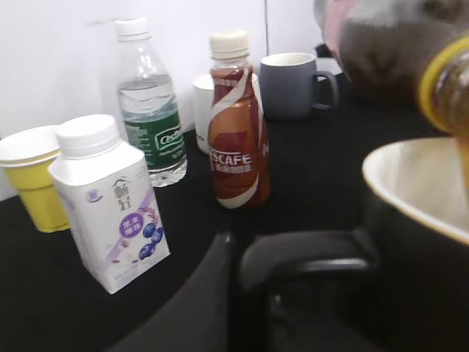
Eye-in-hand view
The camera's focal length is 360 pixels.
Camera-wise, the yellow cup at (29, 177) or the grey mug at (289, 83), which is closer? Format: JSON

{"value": "yellow cup"}

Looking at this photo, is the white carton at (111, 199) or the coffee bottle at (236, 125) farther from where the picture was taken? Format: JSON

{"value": "coffee bottle"}

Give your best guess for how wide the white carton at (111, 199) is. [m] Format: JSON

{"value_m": 0.062}

